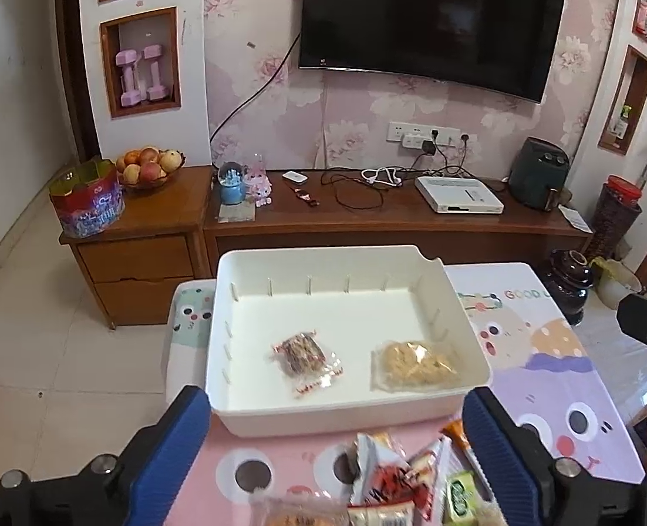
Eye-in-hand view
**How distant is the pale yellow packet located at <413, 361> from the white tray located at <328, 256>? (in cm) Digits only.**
19.1

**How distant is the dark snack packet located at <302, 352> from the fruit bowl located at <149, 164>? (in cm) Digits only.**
96.0

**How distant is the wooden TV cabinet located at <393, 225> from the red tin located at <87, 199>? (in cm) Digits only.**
101.3

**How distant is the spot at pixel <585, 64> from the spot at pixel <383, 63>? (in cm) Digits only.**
109.4

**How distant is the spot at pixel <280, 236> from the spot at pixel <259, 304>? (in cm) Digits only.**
74.1

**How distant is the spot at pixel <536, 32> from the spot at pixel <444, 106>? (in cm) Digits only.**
56.4

